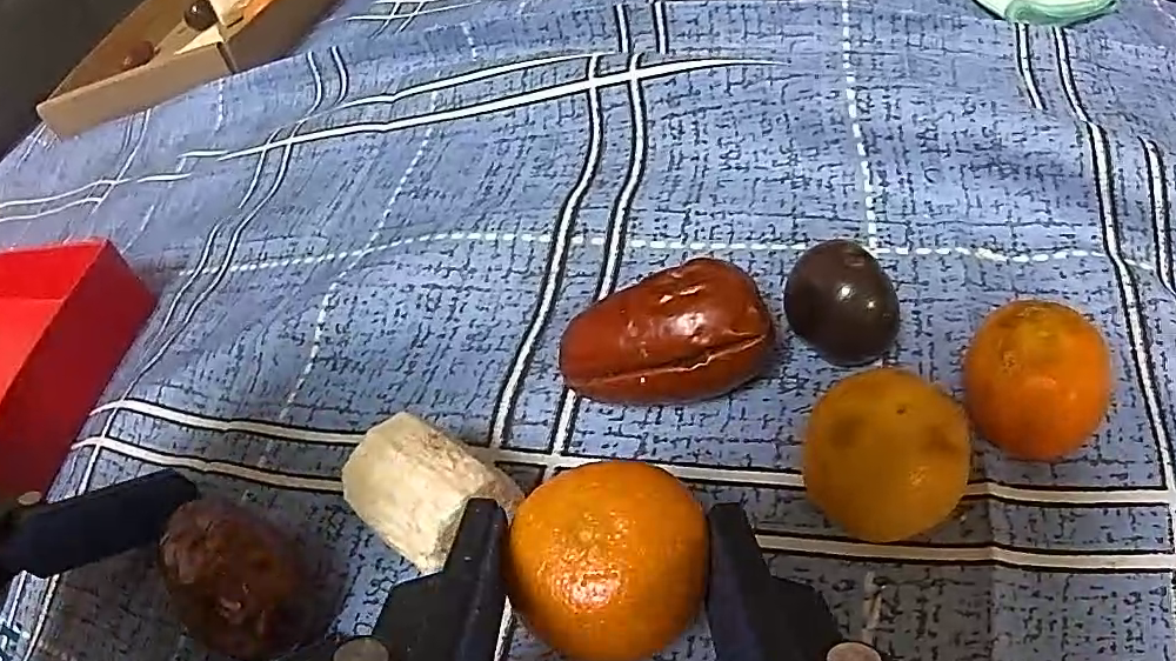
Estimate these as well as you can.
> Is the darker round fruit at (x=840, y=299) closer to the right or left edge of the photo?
right
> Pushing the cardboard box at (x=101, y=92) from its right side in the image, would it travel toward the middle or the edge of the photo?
the edge
